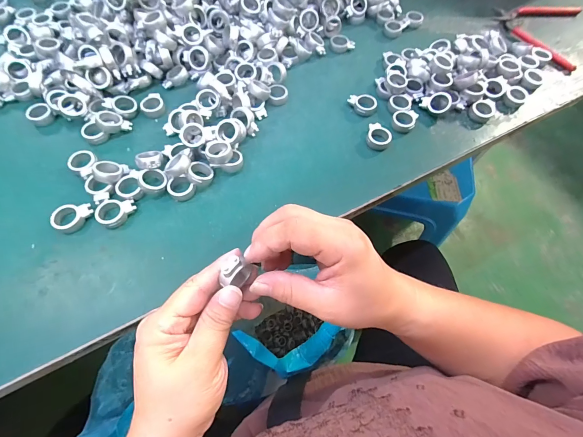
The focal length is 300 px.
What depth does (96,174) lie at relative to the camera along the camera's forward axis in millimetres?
280

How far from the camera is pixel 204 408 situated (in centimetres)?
17.9

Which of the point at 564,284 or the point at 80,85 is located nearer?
the point at 80,85

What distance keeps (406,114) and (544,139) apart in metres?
1.38

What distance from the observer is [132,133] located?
1.089ft

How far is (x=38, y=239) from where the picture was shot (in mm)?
270

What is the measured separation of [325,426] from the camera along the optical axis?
0.20m

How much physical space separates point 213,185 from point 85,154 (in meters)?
0.14

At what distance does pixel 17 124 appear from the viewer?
335 millimetres

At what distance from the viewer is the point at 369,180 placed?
1.026 feet

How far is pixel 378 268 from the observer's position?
19.4cm

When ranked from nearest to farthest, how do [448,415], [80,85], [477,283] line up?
[448,415], [80,85], [477,283]

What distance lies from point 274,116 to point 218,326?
0.802ft

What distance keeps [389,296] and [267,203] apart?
148 mm

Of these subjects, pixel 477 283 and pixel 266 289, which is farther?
pixel 477 283

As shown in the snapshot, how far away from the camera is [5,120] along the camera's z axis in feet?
1.11

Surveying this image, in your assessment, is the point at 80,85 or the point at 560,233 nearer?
the point at 80,85

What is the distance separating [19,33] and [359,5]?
17.95 inches

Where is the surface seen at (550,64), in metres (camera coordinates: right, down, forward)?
(0.343, -0.204, 0.393)

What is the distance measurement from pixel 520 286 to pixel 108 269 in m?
1.22

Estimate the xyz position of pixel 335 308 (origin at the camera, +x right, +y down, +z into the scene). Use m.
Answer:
(0.029, 0.059, 0.195)

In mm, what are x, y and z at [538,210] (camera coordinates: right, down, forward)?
(914, -31, 1096)

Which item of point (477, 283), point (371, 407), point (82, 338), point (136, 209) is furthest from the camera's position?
point (477, 283)
